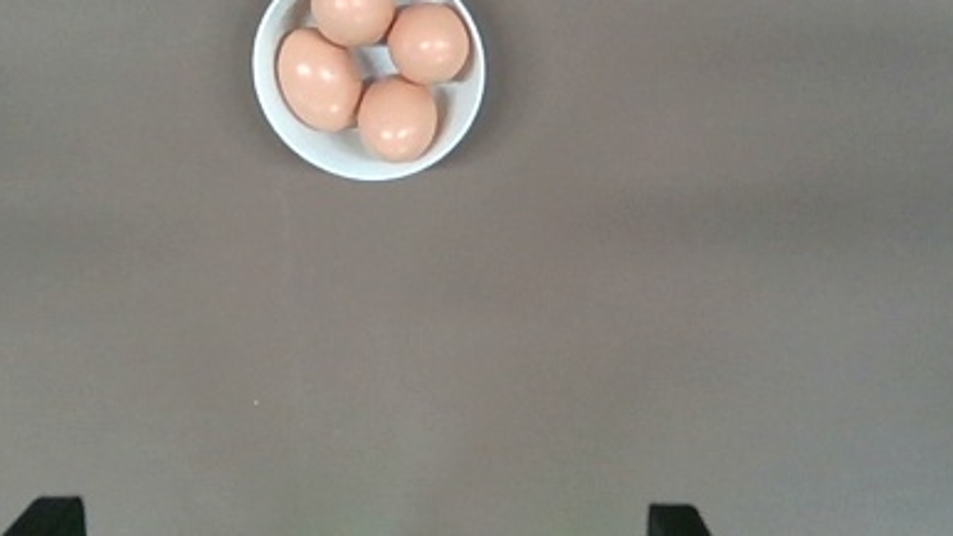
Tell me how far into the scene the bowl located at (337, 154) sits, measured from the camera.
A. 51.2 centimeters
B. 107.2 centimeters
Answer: A. 51.2 centimeters
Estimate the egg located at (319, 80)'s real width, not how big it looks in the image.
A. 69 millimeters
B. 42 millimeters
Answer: B. 42 millimeters
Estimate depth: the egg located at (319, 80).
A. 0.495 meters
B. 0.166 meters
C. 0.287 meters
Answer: A. 0.495 meters
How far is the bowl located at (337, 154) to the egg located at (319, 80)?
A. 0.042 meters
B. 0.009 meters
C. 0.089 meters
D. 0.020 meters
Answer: A. 0.042 meters
